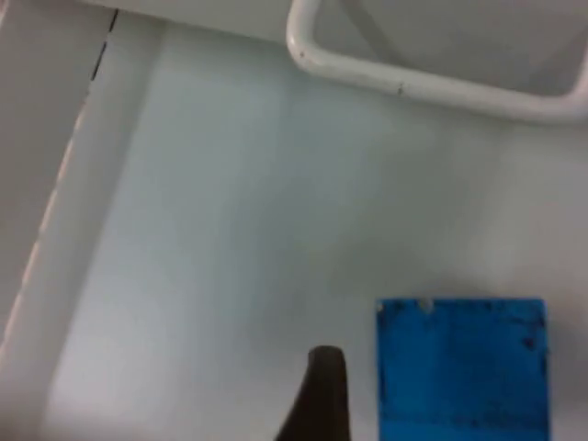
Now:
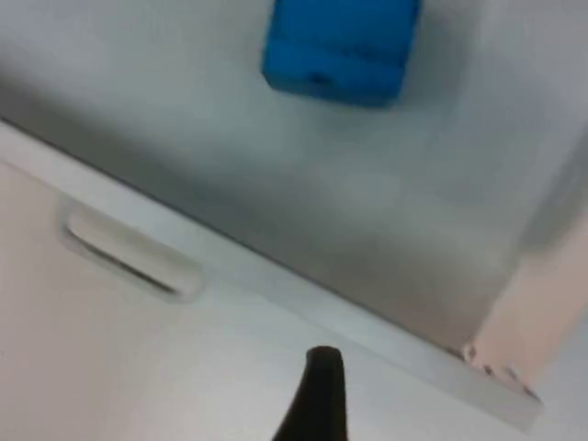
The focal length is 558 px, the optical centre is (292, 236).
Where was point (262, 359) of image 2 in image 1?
out of view
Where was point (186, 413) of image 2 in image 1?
out of view
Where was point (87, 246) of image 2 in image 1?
out of view
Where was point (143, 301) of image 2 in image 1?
out of view
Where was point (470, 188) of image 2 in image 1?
out of view
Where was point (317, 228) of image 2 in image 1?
out of view
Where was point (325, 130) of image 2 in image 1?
out of view
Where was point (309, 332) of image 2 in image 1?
out of view
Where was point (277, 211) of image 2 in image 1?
out of view
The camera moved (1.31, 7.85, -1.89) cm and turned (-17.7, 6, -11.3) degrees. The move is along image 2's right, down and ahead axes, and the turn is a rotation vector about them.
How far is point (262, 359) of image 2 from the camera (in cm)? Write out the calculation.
Match in image 1: out of view, so can't triangulate
Estimated depth ≈ 25.2 cm
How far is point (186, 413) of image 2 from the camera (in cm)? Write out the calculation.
Match in image 1: out of view, so can't triangulate
Estimated depth ≈ 25.1 cm
